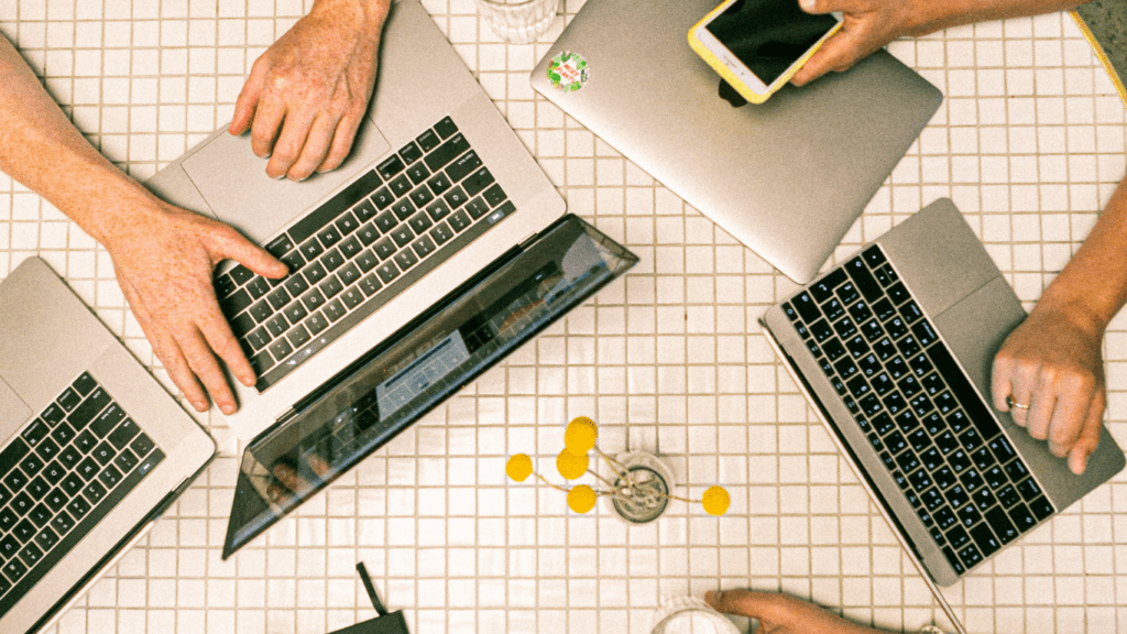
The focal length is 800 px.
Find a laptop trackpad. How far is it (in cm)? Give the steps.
Pixel: (264, 193)
Edge pixels: (196, 188), (390, 145)
Size in pixels = sqrt((390 - 196)**2 + (188 - 145)**2) = 199 px
Physical size ~ 16.7 cm
Distance = focal length * physical size / size in pixels = 800 * 16.7 / 199 = 67.1 cm
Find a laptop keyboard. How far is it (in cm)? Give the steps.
Pixel: (919, 410)
Edge pixels: (827, 274), (1006, 543)
Size in pixels = sqrt((1006 - 827)**2 + (543 - 274)**2) = 323 px
Physical size ~ 26.4 cm
Distance = focal length * physical size / size in pixels = 800 * 26.4 / 323 = 65.4 cm
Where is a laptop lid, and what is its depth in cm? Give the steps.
Pixel: (419, 370)
Edge pixels: (223, 546), (602, 234)
Size in pixels = sqrt((602 - 223)**2 + (546 - 234)**2) = 491 px
Physical size ~ 36.0 cm
Distance = focal length * physical size / size in pixels = 800 * 36.0 / 491 = 58.7 cm
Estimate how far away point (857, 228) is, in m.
0.688
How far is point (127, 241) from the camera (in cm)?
66.7
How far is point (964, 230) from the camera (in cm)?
68.1
